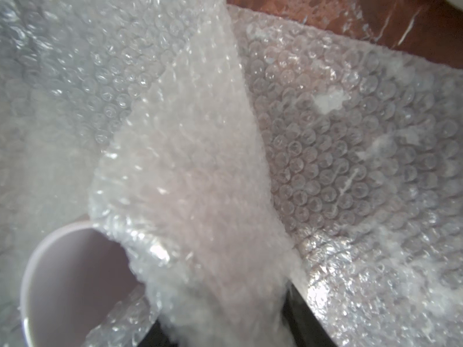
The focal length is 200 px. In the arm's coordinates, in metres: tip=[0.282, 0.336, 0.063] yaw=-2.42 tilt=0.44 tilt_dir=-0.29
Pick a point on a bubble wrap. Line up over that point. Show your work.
Bubble wrap: pixel (390, 133)
Going straight down, the gripper lands at: (253, 240)
Offset right in the image ≈ 0.083 m
Offset up in the image ≈ 0.072 m
Image right, in the arm's axes = (cos(yaw), sin(yaw)) = (cos(-2.42), sin(-2.42)) = (-0.751, -0.661)
Image up, in the arm's axes = (-sin(yaw), cos(yaw)) = (0.661, -0.751)
Move = offset right × image right + offset up × image up = 0.083 × (-0.751, -0.661) + 0.072 × (0.661, -0.751) = (-0.015, -0.109) m
Goal = tip + move = (0.282, 0.336) + (-0.015, -0.109) = (0.267, 0.227) m
Distance to move = √((-0.015)² + (-0.109)²) = 0.110 m
Lined up before the move (within 0.02 m)? 0.110 ≥ 0.02, so no
